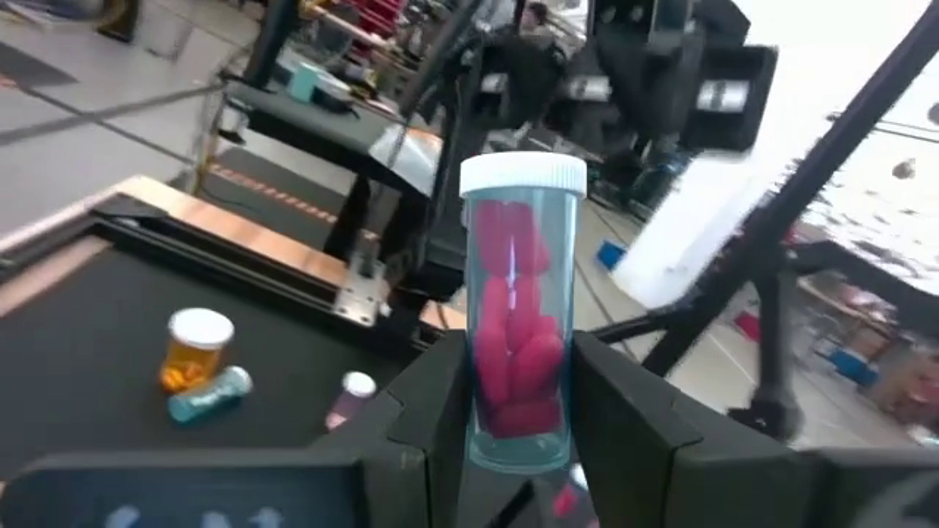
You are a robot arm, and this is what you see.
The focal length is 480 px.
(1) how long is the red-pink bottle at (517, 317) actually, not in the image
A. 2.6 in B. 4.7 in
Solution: A
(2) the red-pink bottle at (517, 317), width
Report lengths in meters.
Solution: 0.021 m.
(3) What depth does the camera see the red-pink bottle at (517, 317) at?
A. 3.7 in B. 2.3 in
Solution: A
